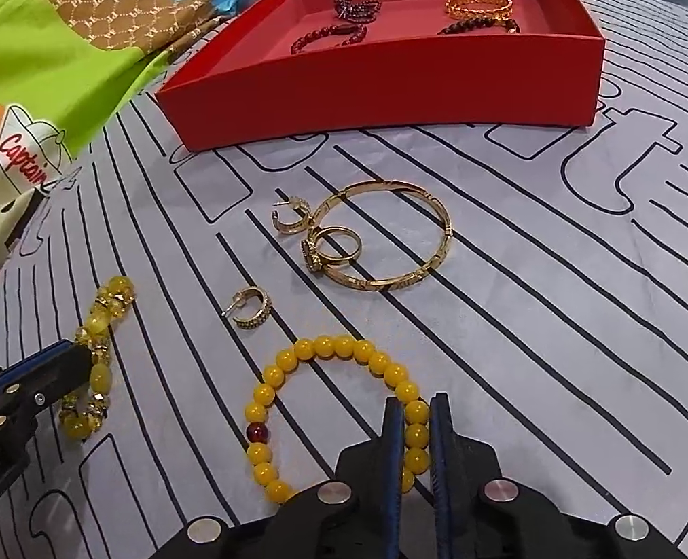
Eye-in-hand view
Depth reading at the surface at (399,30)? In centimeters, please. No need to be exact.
29
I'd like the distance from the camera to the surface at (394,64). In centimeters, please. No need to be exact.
18
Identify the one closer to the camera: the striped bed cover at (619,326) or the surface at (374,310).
striped bed cover at (619,326)
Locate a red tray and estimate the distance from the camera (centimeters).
(388,81), 18 centimeters
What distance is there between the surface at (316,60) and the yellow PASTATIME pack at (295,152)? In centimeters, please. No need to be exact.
Not in frame
